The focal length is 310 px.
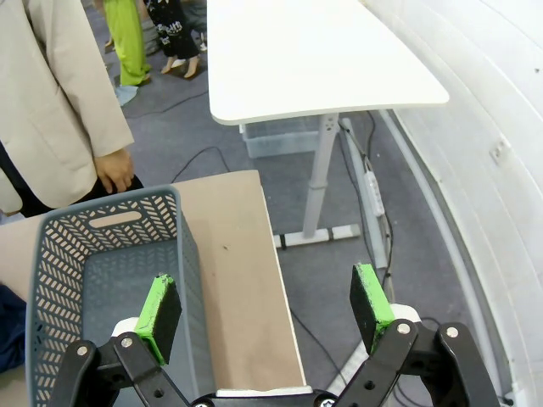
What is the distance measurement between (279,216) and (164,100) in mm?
1242

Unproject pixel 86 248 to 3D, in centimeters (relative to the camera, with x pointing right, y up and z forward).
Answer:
(-29.7, -6.1, 43.4)

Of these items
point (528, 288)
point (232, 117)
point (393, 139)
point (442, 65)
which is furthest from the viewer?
point (393, 139)

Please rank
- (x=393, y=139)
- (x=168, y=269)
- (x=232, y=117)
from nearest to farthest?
(x=168, y=269) → (x=232, y=117) → (x=393, y=139)

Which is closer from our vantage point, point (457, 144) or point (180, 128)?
point (457, 144)

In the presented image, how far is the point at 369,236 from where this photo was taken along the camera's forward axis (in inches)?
56.23

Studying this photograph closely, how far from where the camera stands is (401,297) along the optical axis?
126.5cm

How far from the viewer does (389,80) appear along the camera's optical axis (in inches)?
26.16

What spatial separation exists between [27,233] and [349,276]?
3.994ft

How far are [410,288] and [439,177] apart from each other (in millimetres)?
602

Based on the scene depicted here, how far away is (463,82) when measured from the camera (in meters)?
1.09

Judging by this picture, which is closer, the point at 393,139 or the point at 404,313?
the point at 404,313

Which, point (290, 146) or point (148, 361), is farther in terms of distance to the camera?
point (290, 146)

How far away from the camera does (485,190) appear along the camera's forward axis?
109.9 centimetres

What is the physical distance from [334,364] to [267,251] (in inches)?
36.25

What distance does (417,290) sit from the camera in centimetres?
127.5

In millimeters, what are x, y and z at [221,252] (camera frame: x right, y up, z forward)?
(-76, -63, 455)

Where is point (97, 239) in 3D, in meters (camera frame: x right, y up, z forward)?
(-0.266, -0.045, 0.422)

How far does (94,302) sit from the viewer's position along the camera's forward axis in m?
0.41

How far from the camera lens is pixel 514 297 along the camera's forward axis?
953 mm

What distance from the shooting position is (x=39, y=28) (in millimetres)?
341

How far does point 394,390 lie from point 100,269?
118.0 cm

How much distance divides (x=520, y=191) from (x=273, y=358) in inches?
43.27
